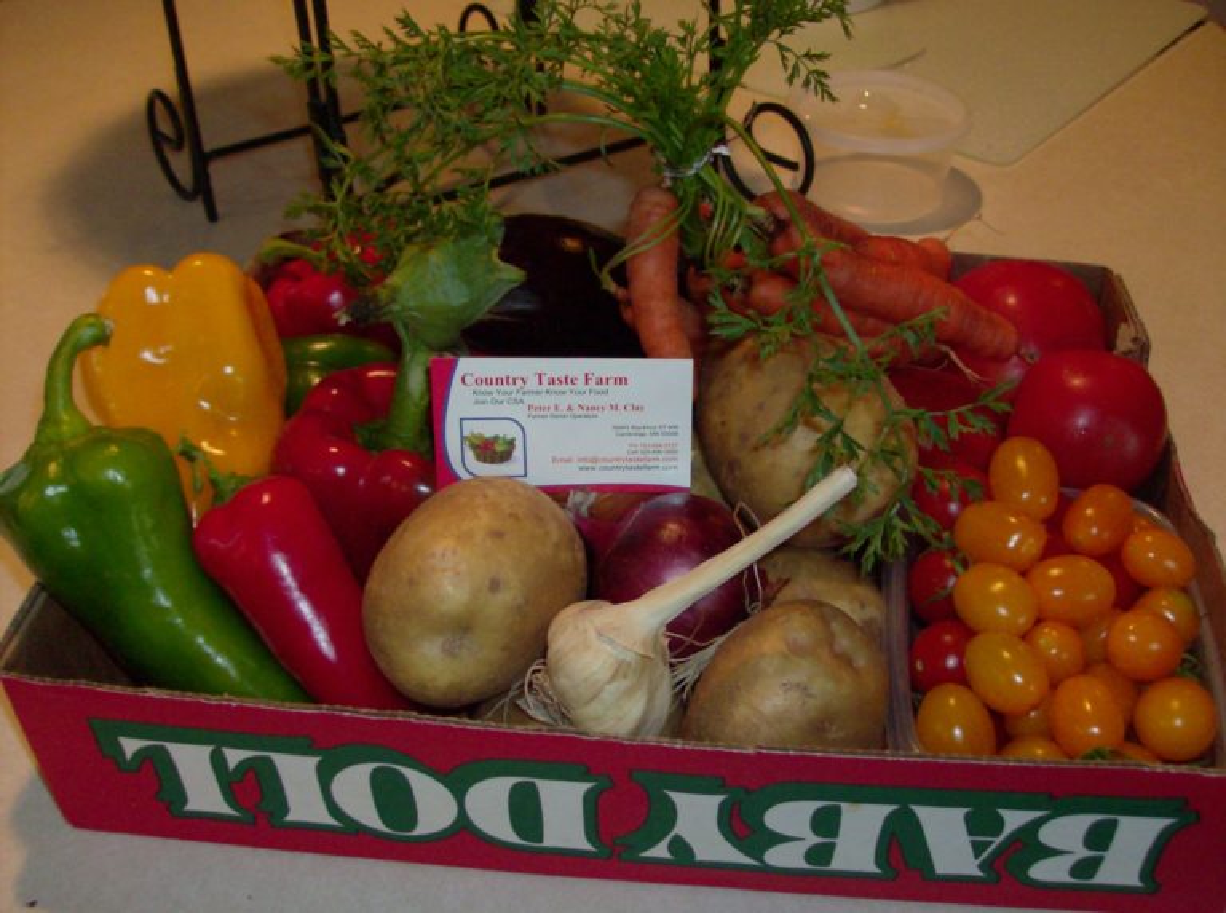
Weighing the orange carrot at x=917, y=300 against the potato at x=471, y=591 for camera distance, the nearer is the potato.
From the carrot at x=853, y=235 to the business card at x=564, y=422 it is 6.3 inches.
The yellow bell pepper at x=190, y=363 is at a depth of 28.5 inches.
